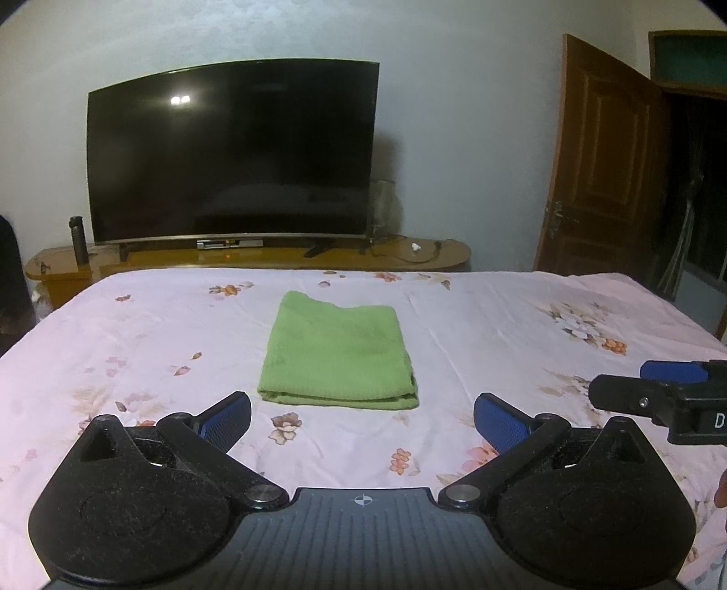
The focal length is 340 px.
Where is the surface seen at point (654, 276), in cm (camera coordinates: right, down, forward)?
(198.2, -25.1, 169.1)

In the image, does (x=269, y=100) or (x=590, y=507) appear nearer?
(x=590, y=507)

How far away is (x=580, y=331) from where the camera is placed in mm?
717

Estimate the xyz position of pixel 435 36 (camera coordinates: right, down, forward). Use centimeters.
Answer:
(31.7, -125.6, 113.8)

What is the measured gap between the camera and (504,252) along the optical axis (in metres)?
1.68

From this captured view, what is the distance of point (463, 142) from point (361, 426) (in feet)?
4.70

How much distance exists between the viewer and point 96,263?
113.1cm

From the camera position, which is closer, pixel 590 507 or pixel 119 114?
pixel 590 507

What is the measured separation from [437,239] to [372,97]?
770 millimetres

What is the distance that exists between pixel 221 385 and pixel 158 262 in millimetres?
953

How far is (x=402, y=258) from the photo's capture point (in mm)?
1293

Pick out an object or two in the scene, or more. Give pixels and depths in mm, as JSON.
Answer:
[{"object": "green knitted garment", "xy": [339, 352], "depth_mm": 580}, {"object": "black bottle", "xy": [80, 238], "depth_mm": 1104}, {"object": "pink flowered bedsheet", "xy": [500, 327], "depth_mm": 710}, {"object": "wooden cabinet", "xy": [255, 259], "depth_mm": 1207}, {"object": "large dark television", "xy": [232, 154], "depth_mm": 1089}, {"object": "brown door", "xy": [605, 159], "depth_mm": 1308}]

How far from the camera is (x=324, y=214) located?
4.122 ft

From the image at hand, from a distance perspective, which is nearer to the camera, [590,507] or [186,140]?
[590,507]

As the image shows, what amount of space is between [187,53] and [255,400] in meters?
1.54

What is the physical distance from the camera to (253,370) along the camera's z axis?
1.708ft

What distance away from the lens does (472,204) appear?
1.55m

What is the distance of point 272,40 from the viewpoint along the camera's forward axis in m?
1.08
